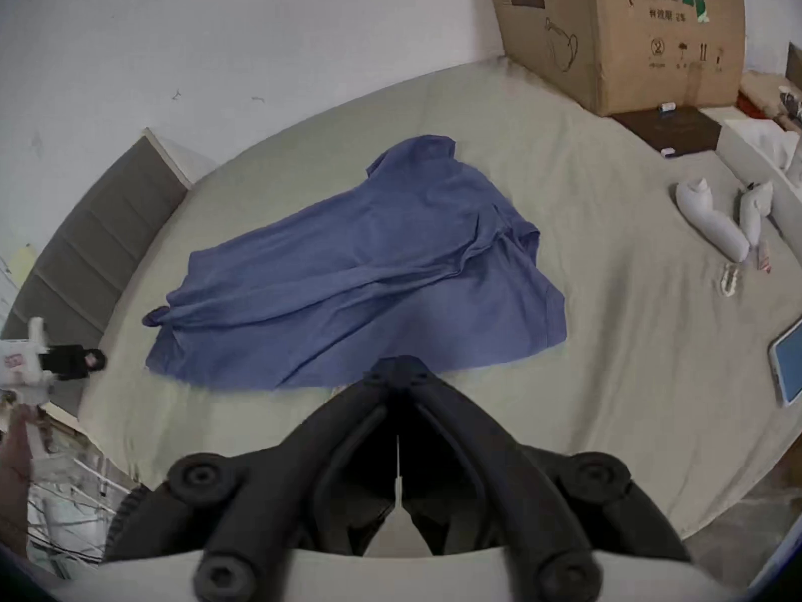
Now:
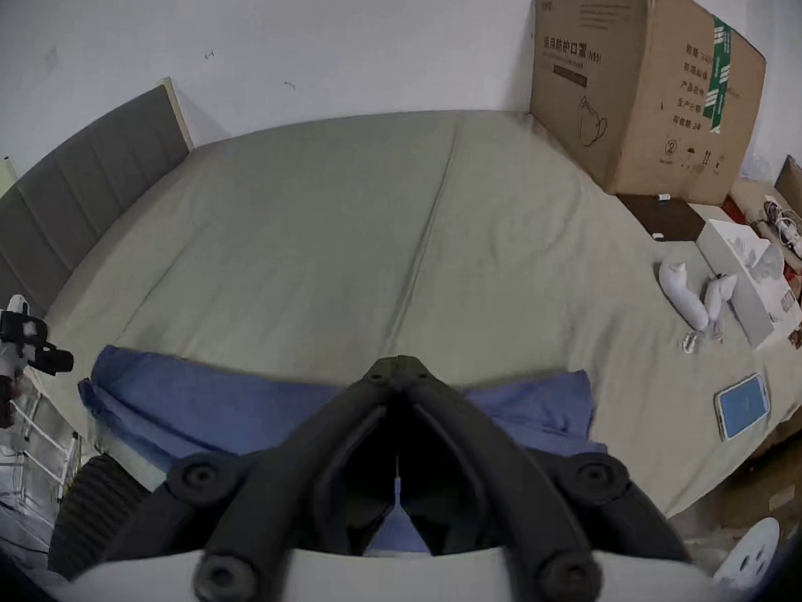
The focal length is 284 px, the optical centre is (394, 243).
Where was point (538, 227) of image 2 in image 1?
[519, 174]
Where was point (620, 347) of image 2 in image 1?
[636, 301]
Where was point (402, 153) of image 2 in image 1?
[372, 133]
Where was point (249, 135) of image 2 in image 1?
[237, 158]
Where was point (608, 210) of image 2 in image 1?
[602, 136]
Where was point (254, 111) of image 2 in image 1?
[235, 134]
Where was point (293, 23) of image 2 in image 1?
[243, 41]
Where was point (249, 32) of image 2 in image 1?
[205, 63]
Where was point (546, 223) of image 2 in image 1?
[529, 167]
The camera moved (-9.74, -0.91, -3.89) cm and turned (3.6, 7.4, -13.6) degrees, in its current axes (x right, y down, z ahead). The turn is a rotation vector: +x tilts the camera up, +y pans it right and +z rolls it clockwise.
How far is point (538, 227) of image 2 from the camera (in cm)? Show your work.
In image 1: (519, 174)
Lens distortion: too large to triangulate
Depth ≈ 44.0 cm
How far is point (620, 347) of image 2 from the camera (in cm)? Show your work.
In image 1: (636, 301)
Lens distortion: too large to triangulate
Depth ≈ 26.7 cm
